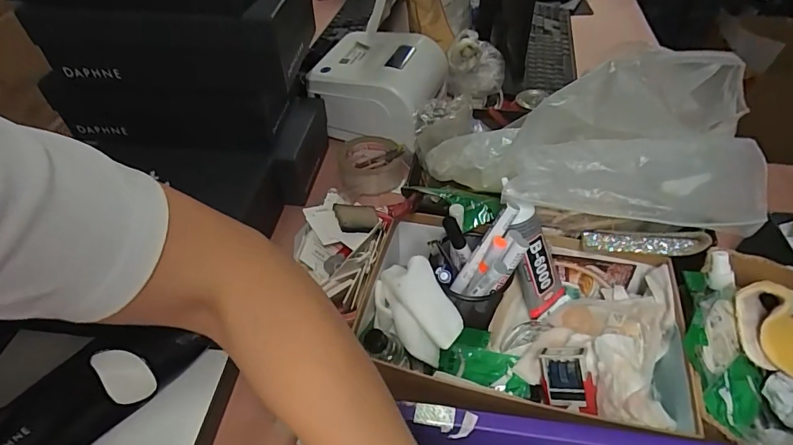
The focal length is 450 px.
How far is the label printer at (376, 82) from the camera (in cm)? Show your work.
Endpoints: (306, 77), (446, 77)
Physical span ~ 24.0 cm
Span in pixels = 446 - 306 = 140 px
Depth = focal length * physical span / span in pixels = 450 * 24.0 / 140 = 77.1 cm
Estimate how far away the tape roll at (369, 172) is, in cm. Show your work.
Endpoints: (338, 166), (408, 166)
Physical span ~ 11.1 cm
Span in pixels = 408 - 338 = 70 px
Depth = focal length * physical span / span in pixels = 450 * 11.1 / 70 = 71.4 cm
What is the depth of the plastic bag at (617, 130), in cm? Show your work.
Endpoints: (426, 158), (767, 203)
Physical span ~ 34.6 cm
Span in pixels = sqrt((767 - 426)**2 + (203 - 158)**2) = 344 px
Depth = focal length * physical span / span in pixels = 450 * 34.6 / 344 = 45.3 cm
